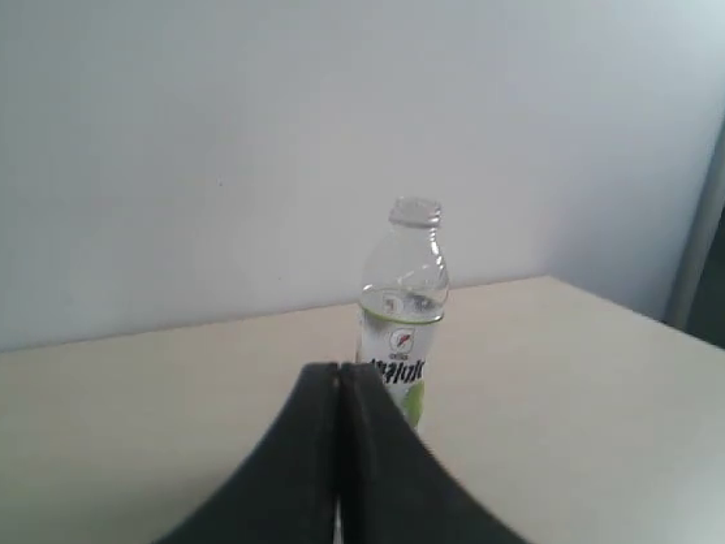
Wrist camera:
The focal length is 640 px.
The range from the camera to the bottle located at column 404, row 307 is 49.6 cm.
Taking depth into account, the point at column 119, row 358 and the bottle located at column 404, row 307 are 31.8 cm apart.
The point at column 323, row 393 sits 10.2 cm from the camera.
Seen from the camera, the point at column 648, row 240 lies at a depth of 126.8 cm.
